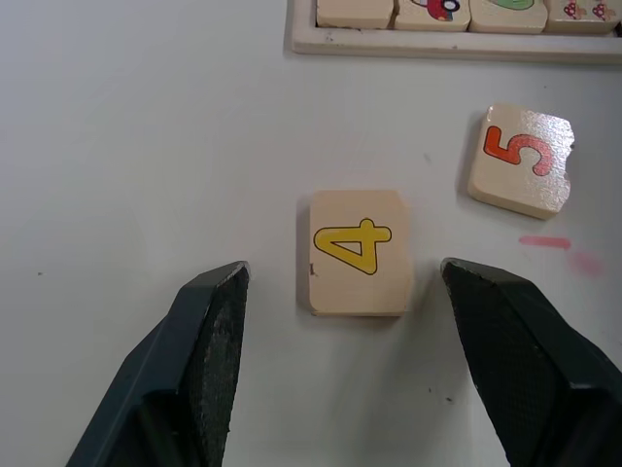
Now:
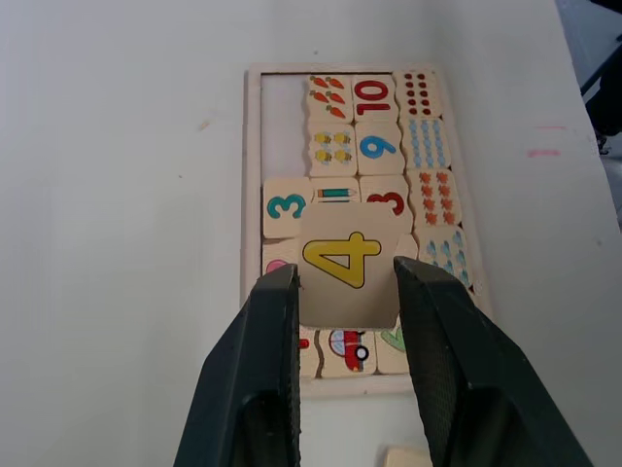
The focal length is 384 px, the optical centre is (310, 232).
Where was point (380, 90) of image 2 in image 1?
out of view
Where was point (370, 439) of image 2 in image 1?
[462, 101]
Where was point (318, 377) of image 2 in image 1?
[390, 28]
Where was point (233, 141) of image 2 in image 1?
out of view
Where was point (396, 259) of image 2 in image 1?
on the gripper
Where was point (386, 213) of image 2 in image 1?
moved
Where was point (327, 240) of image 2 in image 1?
moved
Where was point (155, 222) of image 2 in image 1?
out of view
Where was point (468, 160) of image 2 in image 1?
out of view
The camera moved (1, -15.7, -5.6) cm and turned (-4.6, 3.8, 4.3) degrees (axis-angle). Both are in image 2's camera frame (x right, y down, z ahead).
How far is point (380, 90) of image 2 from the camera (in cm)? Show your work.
Same point in image 1: out of view, so can't triangulate
Depth by eye ≈ 24.1 cm
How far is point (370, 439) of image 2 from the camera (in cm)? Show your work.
Same point in image 1: (462, 101)
Lens distortion: small
With the camera's turn undone = (462, 101) rotated by (4.6, -3.8, -4.3) degrees = (426, 59)
Shift in y = 59 − 439 = -380 px
Pixels from centre = 59 − 232 = -173 px
Depth = (focal length × move down − pixels from centre × move ahead) / shift = (384 × (-15.7) − (-173) × (-5.6)) / (-380) = (-6028.8 − 968.8) / (-380) = -6997.6 / (-380) = 18.4 cm
